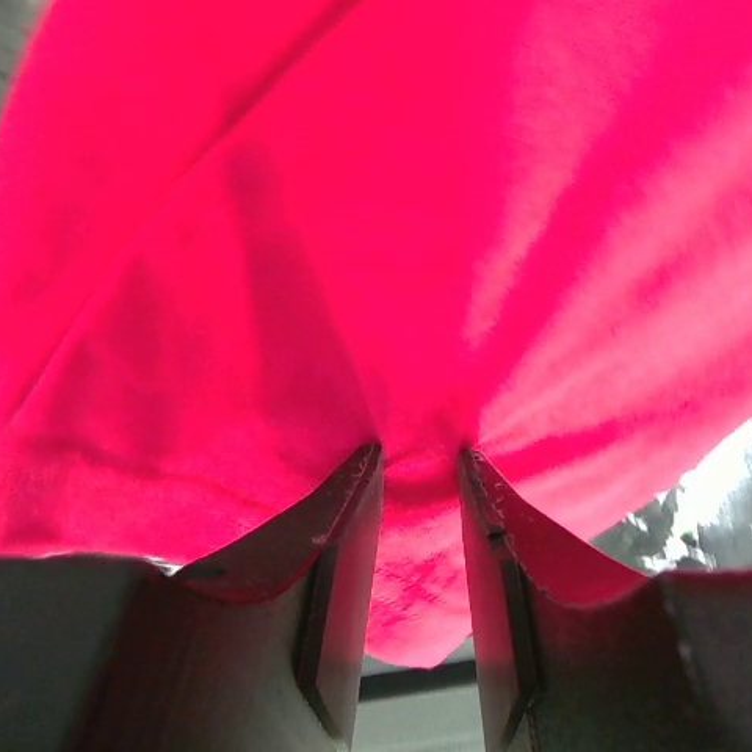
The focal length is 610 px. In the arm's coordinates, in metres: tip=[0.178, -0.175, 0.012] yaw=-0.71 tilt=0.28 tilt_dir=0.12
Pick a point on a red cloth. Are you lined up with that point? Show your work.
Red cloth: at (437, 235)
Where the gripper would land: (416, 460)
Error right in the image: about 0.004 m
Error up in the image: about 0.058 m
Image right, in the arm's axes = (cos(yaw), sin(yaw)) = (cos(-0.71), sin(-0.71)) = (0.758, -0.652)
Image up, in the arm's axes = (-sin(yaw), cos(yaw)) = (0.652, 0.758)
Move = error right * image right + error up * image up = 0.004 * (0.758, -0.652) + 0.058 * (0.652, 0.758) = (0.041, 0.041) m
Target = tip + move = (0.178, -0.175) + (0.041, 0.041) = (0.219, -0.134) m
Distance to move = sqrt(0.041^2 + 0.041^2) = 0.058 m
Lined up (within 0.02 m)? 0.058 >= 0.02, so no
